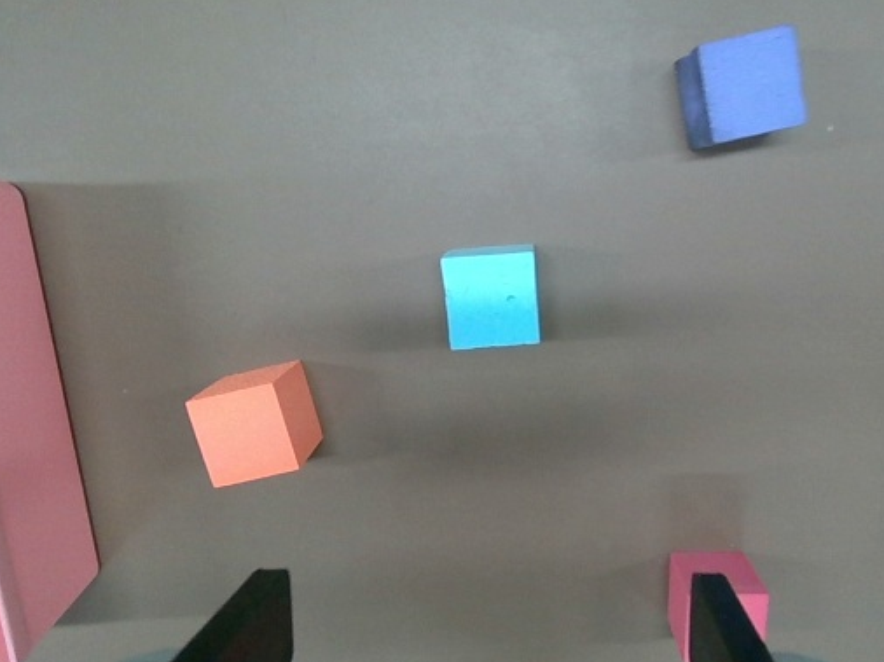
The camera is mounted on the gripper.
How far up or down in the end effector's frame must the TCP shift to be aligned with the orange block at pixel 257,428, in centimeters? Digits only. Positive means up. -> -2.5
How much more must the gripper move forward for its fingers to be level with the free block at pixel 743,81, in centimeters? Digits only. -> 25.6
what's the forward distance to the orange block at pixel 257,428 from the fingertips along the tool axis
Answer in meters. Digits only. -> 0.276
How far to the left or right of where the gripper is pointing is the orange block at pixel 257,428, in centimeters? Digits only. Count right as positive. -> -17.3
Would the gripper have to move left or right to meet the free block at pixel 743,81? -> right
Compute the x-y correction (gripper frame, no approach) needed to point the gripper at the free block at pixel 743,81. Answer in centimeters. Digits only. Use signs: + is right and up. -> 13.3, 19.0
